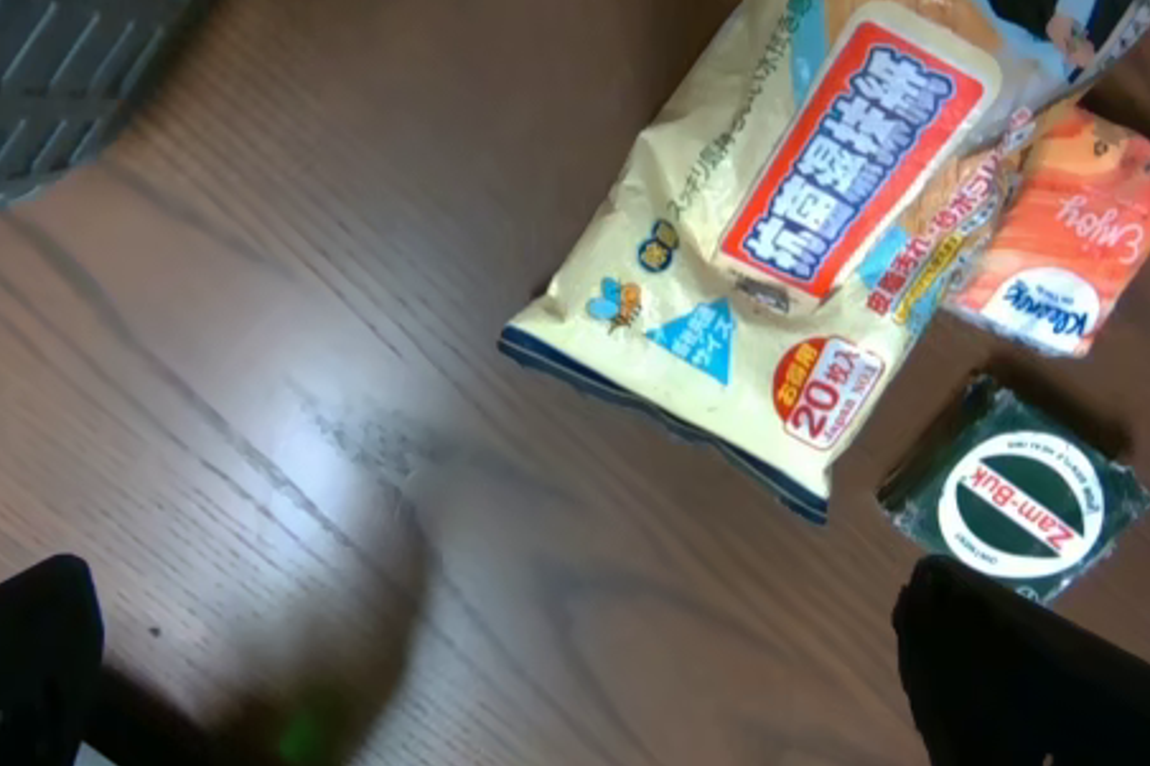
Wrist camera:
[INFO] the packet seen at [1108, 187] distance from viewpoint: 26.4 cm
[INFO] object width the packet seen at [1108, 187]: 4.7 cm
[INFO] est. length of the packet seen at [1108, 187]: 7.5 cm
